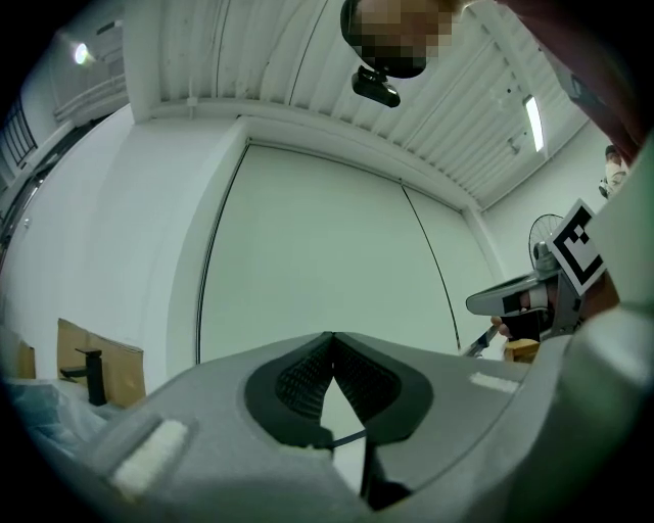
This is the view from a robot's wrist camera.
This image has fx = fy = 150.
Depth check: which is nearer the camera, the point at x=346, y=160 or the point at x=240, y=252? Tell me briefly.
The point at x=240, y=252 is the nearer one.
Give me the direct distance from the point at x=346, y=160 to the point at x=321, y=207. Tell me briefly.
Best guess: 0.818 metres.
Depth ordering question: the point at x=233, y=240 in front of the point at x=430, y=304 relative to the camera? Reply YES or NO.
YES
How far does the point at x=300, y=172 lie from the point of view of this shot? Tell me briefly.
1.139 metres or so.
What is the distance between the camera and the point at x=321, y=207? Tell me briefly.
Depth: 1.036 metres.
Work out how far the point at x=191, y=295 is from the camera's viewpoint. Tell me briefly.
The depth is 0.493 metres.
